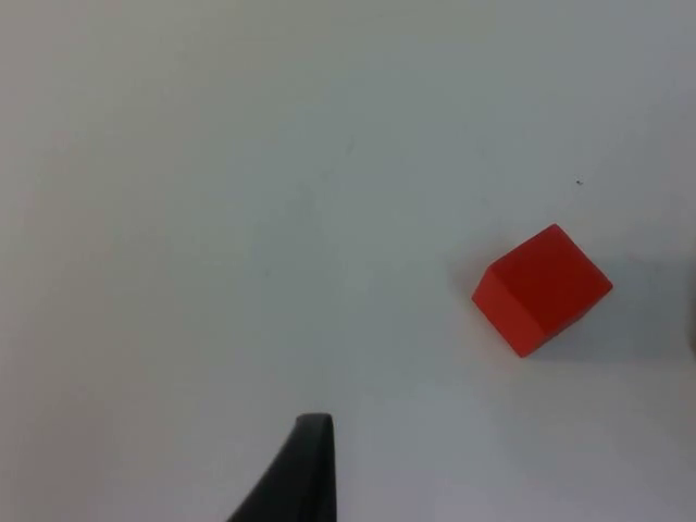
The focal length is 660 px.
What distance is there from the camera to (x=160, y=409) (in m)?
0.375

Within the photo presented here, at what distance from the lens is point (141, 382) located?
382 millimetres

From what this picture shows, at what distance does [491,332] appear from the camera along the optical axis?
40.2cm

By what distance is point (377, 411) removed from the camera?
37.9cm

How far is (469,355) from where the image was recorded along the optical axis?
1.298ft

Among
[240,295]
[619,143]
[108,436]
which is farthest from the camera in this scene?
[619,143]

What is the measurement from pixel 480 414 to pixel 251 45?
309 mm

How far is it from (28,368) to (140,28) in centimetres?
26.1

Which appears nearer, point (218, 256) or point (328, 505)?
point (328, 505)

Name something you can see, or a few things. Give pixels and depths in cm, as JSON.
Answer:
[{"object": "red cube", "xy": [542, 288], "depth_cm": 36.0}]

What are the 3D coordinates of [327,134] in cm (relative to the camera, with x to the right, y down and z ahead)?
(-1.7, -9.6, 46.1)

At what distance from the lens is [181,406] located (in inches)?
14.83

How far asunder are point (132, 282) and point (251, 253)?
7.4 cm

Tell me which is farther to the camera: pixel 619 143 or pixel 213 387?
pixel 619 143

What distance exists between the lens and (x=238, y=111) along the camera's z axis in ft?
1.529

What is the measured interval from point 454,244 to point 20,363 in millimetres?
267

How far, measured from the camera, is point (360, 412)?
378mm

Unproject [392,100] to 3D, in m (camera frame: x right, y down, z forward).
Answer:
(0.028, -0.123, 0.475)
